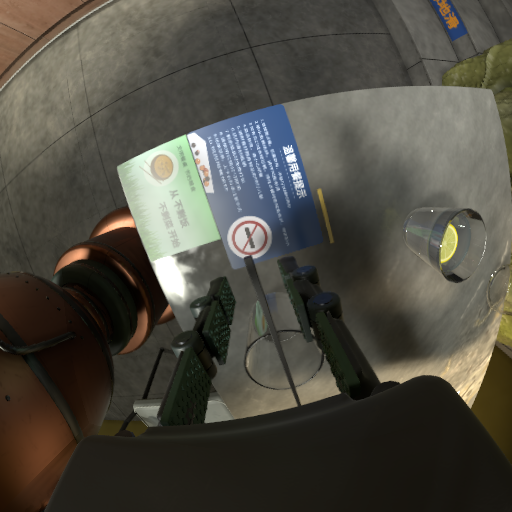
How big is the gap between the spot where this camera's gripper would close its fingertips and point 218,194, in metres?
0.142

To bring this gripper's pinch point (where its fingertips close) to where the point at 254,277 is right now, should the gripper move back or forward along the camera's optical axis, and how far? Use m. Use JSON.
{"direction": "forward", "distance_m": 0.022}

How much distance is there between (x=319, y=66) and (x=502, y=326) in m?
1.391

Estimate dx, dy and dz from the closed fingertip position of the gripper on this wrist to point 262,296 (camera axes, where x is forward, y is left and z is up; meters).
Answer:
(0.027, -0.005, -0.006)

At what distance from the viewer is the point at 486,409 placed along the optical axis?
0.692 m

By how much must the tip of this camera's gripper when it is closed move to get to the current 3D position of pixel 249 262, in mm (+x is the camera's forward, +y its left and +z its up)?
(18, 5, 21)

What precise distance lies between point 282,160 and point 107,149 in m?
1.040

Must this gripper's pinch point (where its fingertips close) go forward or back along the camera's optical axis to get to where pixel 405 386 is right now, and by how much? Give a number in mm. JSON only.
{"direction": "back", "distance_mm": 132}

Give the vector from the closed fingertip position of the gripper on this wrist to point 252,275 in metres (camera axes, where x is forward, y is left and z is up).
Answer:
(0.021, 0.003, 0.011)

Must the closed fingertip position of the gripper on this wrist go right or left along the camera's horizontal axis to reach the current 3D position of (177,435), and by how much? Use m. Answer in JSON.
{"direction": "left", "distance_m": 0.019}

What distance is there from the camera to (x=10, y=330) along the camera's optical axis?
196 mm

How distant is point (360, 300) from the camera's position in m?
0.308

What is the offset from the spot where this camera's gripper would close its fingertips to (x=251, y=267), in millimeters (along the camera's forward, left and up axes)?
(19, 4, 17)

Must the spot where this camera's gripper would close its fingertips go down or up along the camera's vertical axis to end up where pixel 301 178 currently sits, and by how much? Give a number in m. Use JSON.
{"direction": "up", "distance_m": 0.112}

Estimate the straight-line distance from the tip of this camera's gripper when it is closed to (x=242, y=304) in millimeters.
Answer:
144

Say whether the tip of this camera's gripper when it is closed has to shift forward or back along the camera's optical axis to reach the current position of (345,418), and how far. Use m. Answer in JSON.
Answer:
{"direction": "back", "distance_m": 0.133}

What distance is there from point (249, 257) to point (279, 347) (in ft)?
0.293

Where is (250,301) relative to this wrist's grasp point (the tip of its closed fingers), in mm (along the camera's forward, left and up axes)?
(137, 7, -31)

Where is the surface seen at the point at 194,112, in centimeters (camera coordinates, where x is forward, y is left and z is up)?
(88.8, 25.6, 59.8)

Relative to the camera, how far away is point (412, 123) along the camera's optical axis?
24.0 cm
